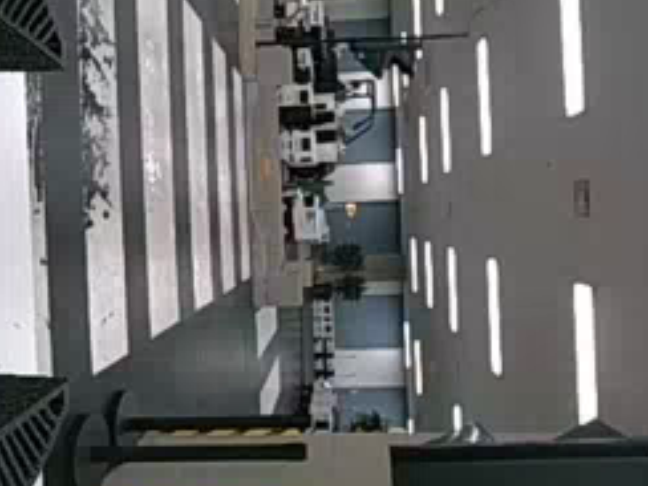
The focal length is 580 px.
how far away is point (200,22) from the camera in this shot
Measure in meters. Just the number.

4.47

Could you estimate how far point (487,27) is from the camera? Measure in meters. Just the number.

6.16

Quick one: depth of point (420,75)? Measure in meters. Just the number.

10.43

Can you tell how far point (636,349) is from the camera? Measure in meters. Just the number.

3.42

